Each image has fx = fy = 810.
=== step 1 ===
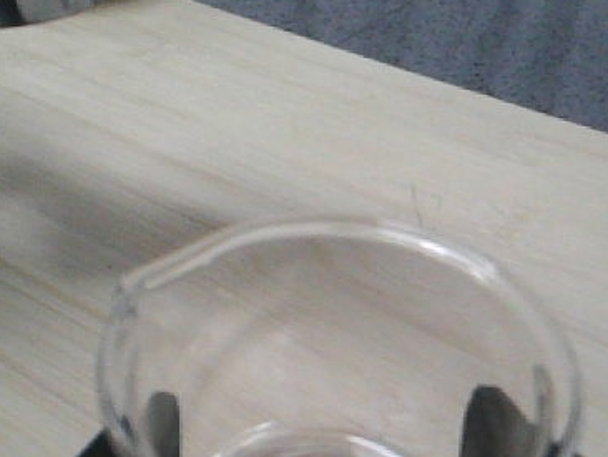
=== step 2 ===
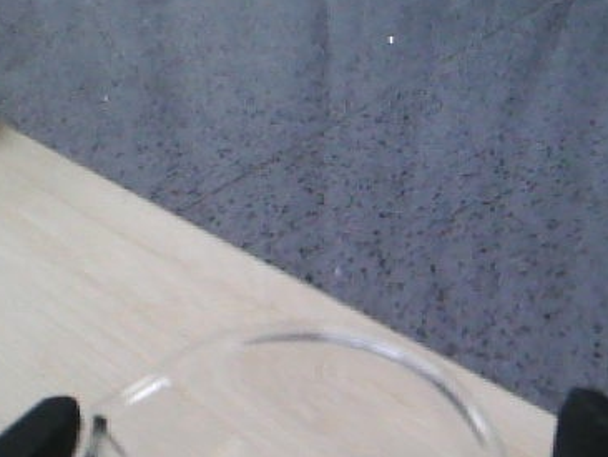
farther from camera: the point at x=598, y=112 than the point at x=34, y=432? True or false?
true

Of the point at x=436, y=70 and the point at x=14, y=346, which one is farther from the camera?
point at x=436, y=70

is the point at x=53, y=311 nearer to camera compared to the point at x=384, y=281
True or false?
true

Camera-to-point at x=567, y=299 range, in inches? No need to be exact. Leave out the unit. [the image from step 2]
9

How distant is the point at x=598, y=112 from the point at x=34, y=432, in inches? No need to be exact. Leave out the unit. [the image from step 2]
12

